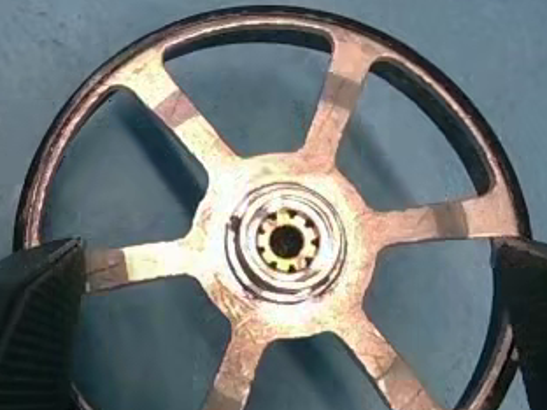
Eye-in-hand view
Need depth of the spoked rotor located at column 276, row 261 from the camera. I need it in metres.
0.108 m
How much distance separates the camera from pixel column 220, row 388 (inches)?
4.1 in
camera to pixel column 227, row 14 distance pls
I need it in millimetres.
110 mm
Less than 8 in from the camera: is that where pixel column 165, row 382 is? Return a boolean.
true
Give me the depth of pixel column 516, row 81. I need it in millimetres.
199 mm
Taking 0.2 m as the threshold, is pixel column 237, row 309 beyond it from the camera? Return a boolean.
false
